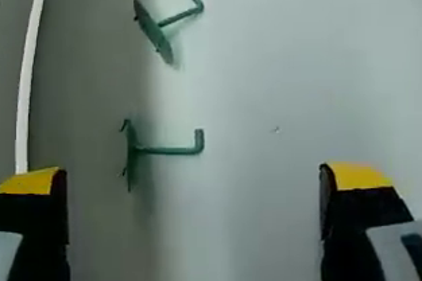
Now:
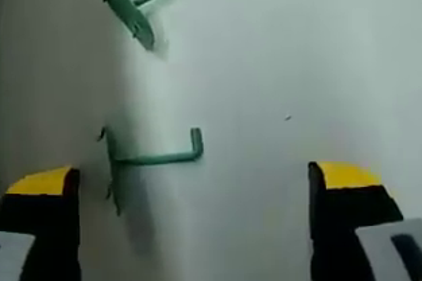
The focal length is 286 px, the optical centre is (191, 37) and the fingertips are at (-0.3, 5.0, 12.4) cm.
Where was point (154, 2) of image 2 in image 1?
[175, 24]
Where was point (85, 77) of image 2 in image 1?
[114, 79]
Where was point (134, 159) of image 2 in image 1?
[147, 148]
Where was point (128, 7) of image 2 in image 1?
[153, 28]
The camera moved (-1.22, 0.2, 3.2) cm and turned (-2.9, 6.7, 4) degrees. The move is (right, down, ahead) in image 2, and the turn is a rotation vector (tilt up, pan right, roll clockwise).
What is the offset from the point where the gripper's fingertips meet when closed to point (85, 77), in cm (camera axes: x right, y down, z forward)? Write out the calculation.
Same point in image 1: (114, 79)
Lens distortion: small
Without the rotation = (114, 79) rotated by (2.9, -6.7, -4) degrees = (80, 72)
Disparity in x = 80 - 85 = -5 px, too small to triangulate
Depth: about 13.6 cm
Right of the camera: about -5.3 cm
Down from the camera: about 2.0 cm
Offset = (right, down, depth) - fingertips = (-5.3, 2.0, 13.6) - (-0.3, 5.0, 12.4) = (-5.0, -3.0, 1.2) cm
Between the fingers? no
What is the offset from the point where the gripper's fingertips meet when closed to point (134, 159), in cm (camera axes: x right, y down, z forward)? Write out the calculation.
Same point in image 1: (147, 148)
Lens distortion: large, but it has little effect on this depth
Without the rotation = (147, 148) rotated by (2.9, -6.7, -4) degrees = (121, 138)
Disparity in y = 138 - 159 = -21 px
Pixels from centre = 138 - 37 = 101 px
Depth = (focal length * move down - pixels from centre * move ahead) / disparity = (286 * 0.2 - 101 * 3.2) / (-21) = (57.2 - 323.2) / (-21) = -266 / (-21) = 12.7 cm
Right of the camera: about -2.8 cm
Down from the camera: about 5.9 cm
Offset = (right, down, depth) - fingertips = (-2.8, 5.9, 12.7) - (-0.3, 5.0, 12.4) = (-2.5, 0.9, 0.3) cm
Between the fingers? maybe
